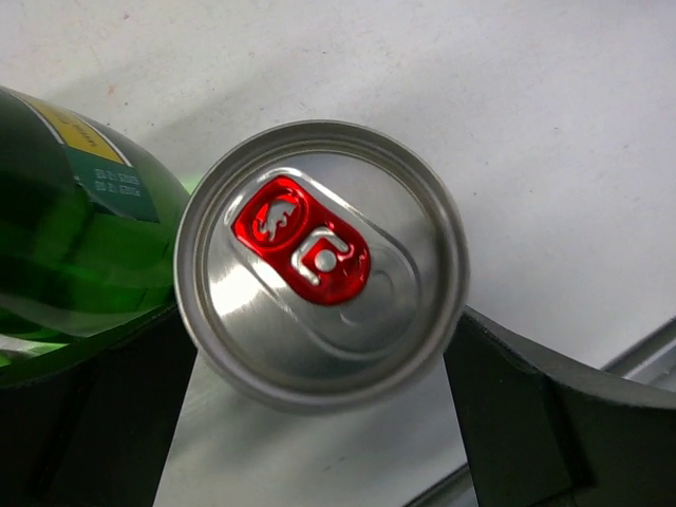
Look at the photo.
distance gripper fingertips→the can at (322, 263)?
~7.9 cm
